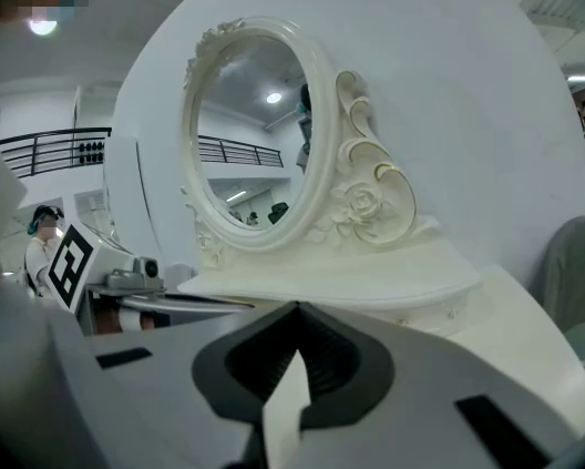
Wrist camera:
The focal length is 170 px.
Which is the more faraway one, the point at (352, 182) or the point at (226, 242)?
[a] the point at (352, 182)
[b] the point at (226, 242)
[b] the point at (226, 242)

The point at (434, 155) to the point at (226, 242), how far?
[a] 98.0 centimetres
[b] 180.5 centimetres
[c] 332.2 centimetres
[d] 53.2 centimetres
[d] 53.2 centimetres

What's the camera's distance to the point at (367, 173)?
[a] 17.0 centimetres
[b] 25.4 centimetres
[b] 25.4 centimetres

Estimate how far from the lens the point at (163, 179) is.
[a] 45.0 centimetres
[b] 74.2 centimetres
[b] 74.2 centimetres

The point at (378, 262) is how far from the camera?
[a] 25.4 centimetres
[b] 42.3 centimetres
[a] 25.4 centimetres

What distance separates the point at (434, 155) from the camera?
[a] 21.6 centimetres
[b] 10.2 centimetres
[a] 21.6 centimetres

